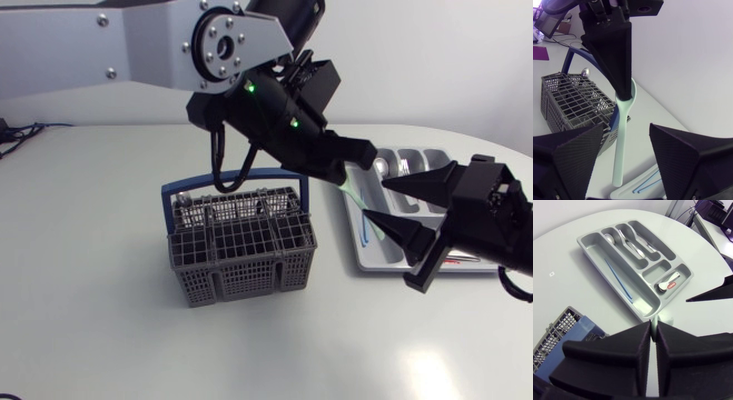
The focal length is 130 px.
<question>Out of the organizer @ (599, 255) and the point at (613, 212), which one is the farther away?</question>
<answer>point at (613, 212)</answer>
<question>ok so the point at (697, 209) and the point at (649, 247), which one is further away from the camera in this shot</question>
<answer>point at (697, 209)</answer>
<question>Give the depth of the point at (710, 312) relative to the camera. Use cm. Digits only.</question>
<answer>41.2</answer>
